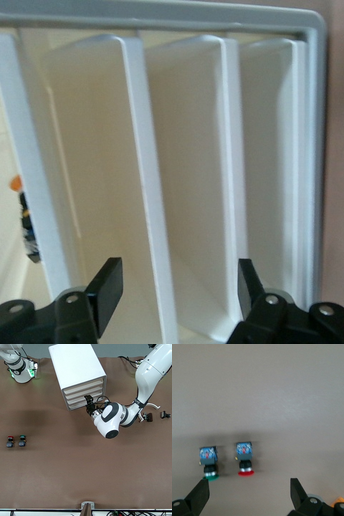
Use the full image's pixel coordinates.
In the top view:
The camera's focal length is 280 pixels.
Tell me the distance between the camera and the point at (x=279, y=330). Approx. 90 mm
distance camera the point at (x=185, y=313) Approx. 287 mm
distance from the point at (x=185, y=313) to the point at (x=340, y=183)? Approx. 199 mm
how far is the point at (x=44, y=156) from the point at (x=155, y=265) in real life Approx. 104 mm
Could you estimate how far the point at (x=44, y=156) is from the camera? Approx. 159 mm
Compute the depth of the point at (x=340, y=183) in camera coordinates. Approx. 221 mm
